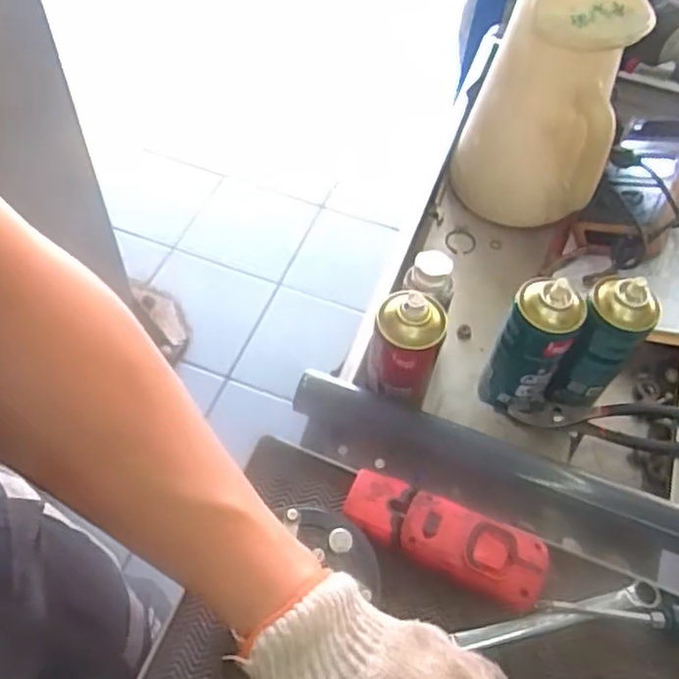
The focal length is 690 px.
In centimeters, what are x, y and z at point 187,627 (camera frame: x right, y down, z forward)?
(-11.3, 21.4, 51.1)

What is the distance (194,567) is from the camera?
0.325m

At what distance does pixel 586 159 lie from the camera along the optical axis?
2.481ft

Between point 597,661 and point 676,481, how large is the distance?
0.791 feet

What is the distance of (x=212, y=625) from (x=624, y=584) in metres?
0.321

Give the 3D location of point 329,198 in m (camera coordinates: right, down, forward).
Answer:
(-0.029, -0.401, 1.955)

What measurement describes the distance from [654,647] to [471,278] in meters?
0.456

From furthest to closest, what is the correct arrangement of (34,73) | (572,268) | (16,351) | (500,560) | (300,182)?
(300,182) > (34,73) > (572,268) > (500,560) > (16,351)

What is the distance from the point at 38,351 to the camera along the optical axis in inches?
12.21

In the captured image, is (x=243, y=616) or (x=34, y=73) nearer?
(x=243, y=616)

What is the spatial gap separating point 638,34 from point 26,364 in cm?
66.1

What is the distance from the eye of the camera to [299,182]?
196.0 cm

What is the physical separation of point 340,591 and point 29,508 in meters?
0.235

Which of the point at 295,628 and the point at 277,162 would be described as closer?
the point at 295,628

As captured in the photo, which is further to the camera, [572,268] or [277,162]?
[277,162]

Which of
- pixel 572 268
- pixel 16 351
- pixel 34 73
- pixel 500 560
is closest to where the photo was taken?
pixel 16 351

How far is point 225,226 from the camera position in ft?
6.541

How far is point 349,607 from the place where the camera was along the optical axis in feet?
1.098

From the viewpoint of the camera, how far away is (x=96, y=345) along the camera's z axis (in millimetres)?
313

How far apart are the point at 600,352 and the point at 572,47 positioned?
12.38 inches

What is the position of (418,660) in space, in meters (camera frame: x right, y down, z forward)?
(0.037, 0.149, 0.318)

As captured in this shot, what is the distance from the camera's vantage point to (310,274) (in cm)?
202.0

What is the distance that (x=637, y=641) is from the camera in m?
0.521
